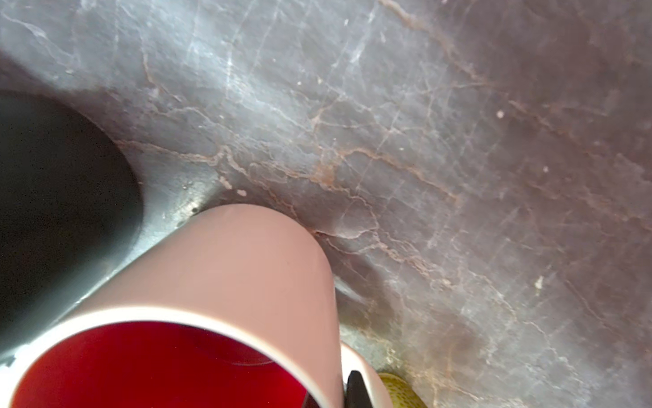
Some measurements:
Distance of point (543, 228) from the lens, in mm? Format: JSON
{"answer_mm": 160}

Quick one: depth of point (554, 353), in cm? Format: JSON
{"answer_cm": 18.2}

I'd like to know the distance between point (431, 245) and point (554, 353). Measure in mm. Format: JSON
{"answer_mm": 114}

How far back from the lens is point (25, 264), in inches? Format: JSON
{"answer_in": 3.2}

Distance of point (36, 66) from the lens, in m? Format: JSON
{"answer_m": 0.121}

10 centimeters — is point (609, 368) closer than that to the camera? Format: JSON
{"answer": false}

